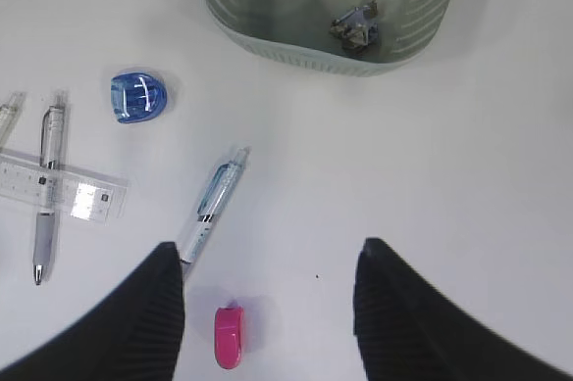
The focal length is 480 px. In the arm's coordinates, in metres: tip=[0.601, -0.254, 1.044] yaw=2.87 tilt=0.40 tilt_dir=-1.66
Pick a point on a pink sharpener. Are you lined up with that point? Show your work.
Pink sharpener: at (230, 318)
Where the gripper would land: (283, 173)
Error right in the image: about -0.037 m
Error up in the image: about -0.102 m
Image right, in the arm's axes = (cos(yaw), sin(yaw)) = (cos(2.87), sin(2.87)) = (-0.963, 0.268)
Image up, in the arm's axes = (-sin(yaw), cos(yaw)) = (-0.268, -0.963)
Move = error right * image right + error up * image up = -0.037 * (-0.963, 0.268) + (-0.102) * (-0.268, -0.963) = (0.063, 0.088) m
Goal = tip + move = (0.601, -0.254) + (0.063, 0.088) = (0.664, -0.166) m
Length of the move = sqrt(0.063^2 + 0.088^2) = 0.108 m
Lined up (within 0.02 m)? 0.108 >= 0.02, so no
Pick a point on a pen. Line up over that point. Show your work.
Pen: at (230, 171)
Where the gripper would land: (283, 173)
Error right in the image: about -0.041 m
Error up in the image: about 0.001 m
Image right, in the arm's axes = (cos(yaw), sin(yaw)) = (cos(2.87), sin(2.87)) = (-0.963, 0.268)
Image up, in the arm's axes = (-sin(yaw), cos(yaw)) = (-0.268, -0.963)
Move = error right * image right + error up * image up = -0.041 * (-0.963, 0.268) + 0.001 * (-0.268, -0.963) = (0.039, -0.012) m
Goal = tip + move = (0.601, -0.254) + (0.039, -0.012) = (0.640, -0.266) m
Length of the move = sqrt(0.039^2 + (-0.012)^2) = 0.041 m
Already lined up (within 0.02 m)? 0.041 >= 0.02, so no
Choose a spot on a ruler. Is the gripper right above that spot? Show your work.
Ruler: at (87, 196)
Where the gripper would land: (283, 173)
Error right in the image: about -0.154 m
Error up in the image: about -0.019 m
Image right, in the arm's axes = (cos(yaw), sin(yaw)) = (cos(2.87), sin(2.87)) = (-0.963, 0.268)
Image up, in the arm's axes = (-sin(yaw), cos(yaw)) = (-0.268, -0.963)
Move = error right * image right + error up * image up = -0.154 * (-0.963, 0.268) + (-0.019) * (-0.268, -0.963) = (0.153, -0.023) m
Goal = tip + move = (0.601, -0.254) + (0.153, -0.023) = (0.754, -0.277) m
Length of the move = sqrt(0.153^2 + (-0.023)^2) = 0.155 m
Lined up (within 0.02 m)? 0.155 >= 0.02, so no
